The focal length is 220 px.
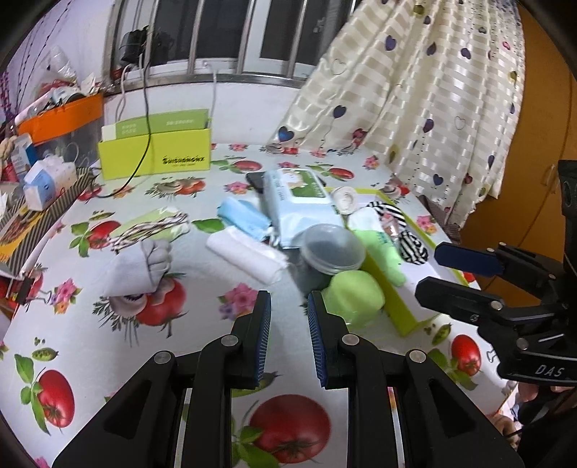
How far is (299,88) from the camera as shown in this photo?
20.50 inches

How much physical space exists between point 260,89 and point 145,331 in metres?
0.612

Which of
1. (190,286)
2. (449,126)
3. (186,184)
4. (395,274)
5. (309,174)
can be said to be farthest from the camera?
(449,126)

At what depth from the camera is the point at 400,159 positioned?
0.631 metres

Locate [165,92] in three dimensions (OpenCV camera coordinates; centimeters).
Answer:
(-33.9, -41.7, 44.6)

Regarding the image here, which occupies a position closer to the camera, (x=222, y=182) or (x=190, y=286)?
(x=190, y=286)

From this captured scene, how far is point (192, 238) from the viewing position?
28.8 centimetres

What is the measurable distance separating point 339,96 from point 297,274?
503 millimetres

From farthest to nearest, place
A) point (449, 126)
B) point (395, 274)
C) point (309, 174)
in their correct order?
point (449, 126)
point (309, 174)
point (395, 274)

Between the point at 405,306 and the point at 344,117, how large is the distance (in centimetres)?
54.6

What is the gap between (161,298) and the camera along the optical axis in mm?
209

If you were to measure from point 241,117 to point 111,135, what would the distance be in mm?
358

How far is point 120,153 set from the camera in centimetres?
34.9

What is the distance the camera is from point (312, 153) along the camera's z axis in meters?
0.647

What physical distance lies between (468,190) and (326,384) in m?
1.040

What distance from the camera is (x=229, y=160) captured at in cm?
51.3

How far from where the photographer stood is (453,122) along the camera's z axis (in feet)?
1.828

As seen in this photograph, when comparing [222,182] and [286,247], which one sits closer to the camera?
[286,247]

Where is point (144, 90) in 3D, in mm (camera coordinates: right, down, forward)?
(-403, -429, 420)

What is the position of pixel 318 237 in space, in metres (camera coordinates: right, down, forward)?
(0.034, -0.005, 0.238)

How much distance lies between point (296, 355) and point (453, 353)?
209 mm

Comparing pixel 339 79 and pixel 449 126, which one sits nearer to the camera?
pixel 339 79

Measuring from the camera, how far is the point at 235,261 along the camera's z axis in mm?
256
